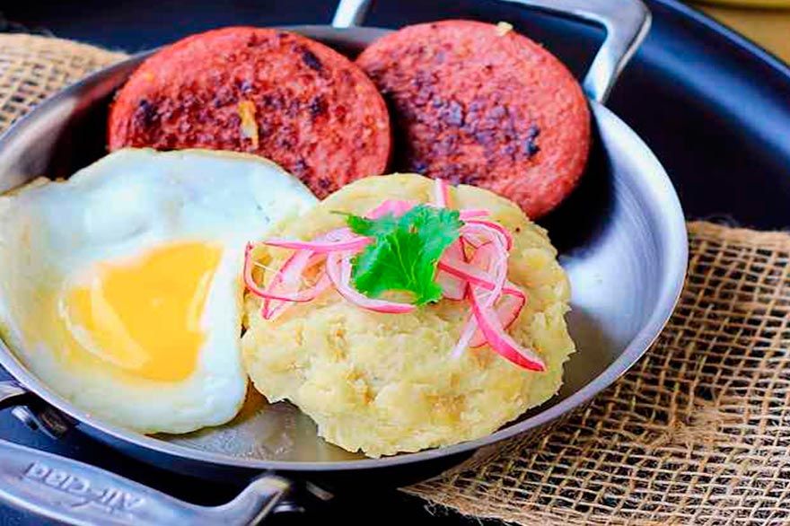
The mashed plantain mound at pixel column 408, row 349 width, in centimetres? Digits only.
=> 8.0
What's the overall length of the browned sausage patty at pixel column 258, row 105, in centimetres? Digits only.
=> 7.9
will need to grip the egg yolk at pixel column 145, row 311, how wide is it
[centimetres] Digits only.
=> 4.4
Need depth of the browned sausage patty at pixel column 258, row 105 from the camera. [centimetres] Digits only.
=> 51.0
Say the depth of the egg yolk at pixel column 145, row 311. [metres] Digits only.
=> 0.460
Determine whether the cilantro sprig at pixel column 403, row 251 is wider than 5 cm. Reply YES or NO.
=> NO.
